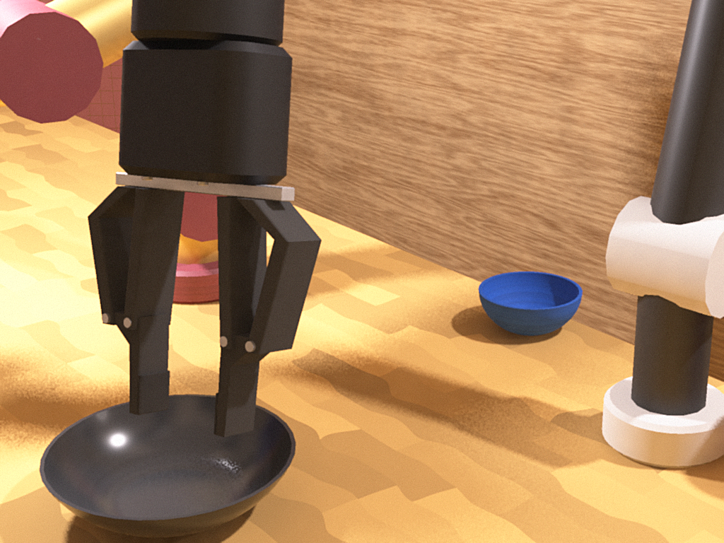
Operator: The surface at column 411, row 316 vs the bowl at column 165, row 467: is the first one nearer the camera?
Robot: no
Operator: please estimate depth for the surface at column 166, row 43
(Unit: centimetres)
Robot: ~52.8 cm
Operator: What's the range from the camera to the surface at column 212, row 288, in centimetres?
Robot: ~121.6 cm
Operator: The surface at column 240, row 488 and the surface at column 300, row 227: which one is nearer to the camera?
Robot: the surface at column 300, row 227
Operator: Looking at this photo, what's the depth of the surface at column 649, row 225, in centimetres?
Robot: ~87.2 cm
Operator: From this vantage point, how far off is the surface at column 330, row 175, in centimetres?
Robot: ~208.8 cm
